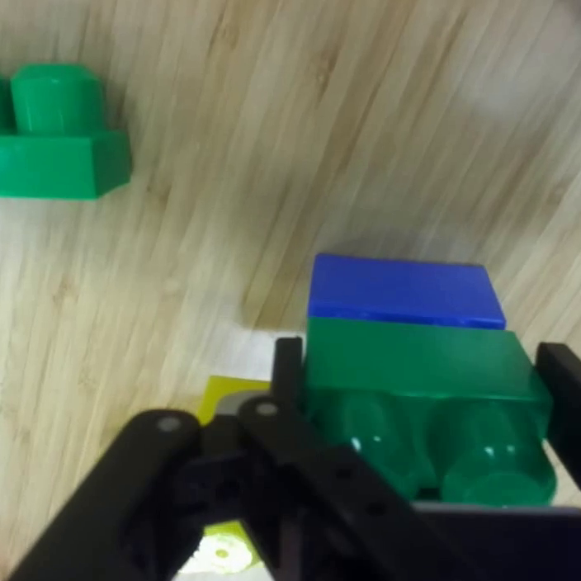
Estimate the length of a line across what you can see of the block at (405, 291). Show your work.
Actual size: about 6.1 cm
Edges: (311, 285), (496, 297)
Apparent size = sqrt((496 - 311)^2 + (297 - 285)^2) = 185 px
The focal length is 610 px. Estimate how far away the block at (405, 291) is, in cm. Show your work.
Distance from the camera = focal length * actual size / apparent size = 610 * 6.1 / 185 = 20.1 cm
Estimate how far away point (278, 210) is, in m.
0.216
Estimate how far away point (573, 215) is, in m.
0.213
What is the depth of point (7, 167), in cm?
17.8
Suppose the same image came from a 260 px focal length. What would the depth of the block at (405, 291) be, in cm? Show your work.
Distance from the camera = focal length * actual size / apparent size = 260 * 6.1 / 185 = 8.6 cm
